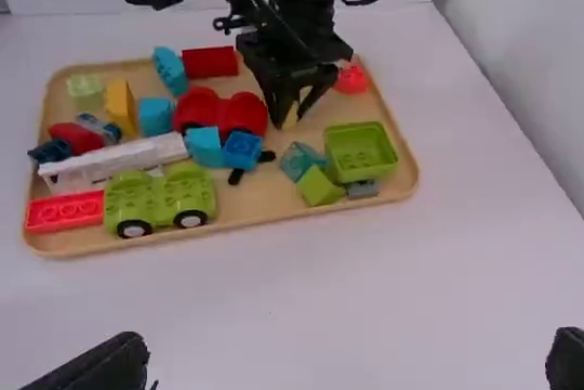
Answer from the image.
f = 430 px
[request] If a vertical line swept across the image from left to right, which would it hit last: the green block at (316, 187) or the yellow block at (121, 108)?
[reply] the green block
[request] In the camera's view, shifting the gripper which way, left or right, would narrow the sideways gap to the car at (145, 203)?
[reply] left
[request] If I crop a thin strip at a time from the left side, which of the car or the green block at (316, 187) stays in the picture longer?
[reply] the green block
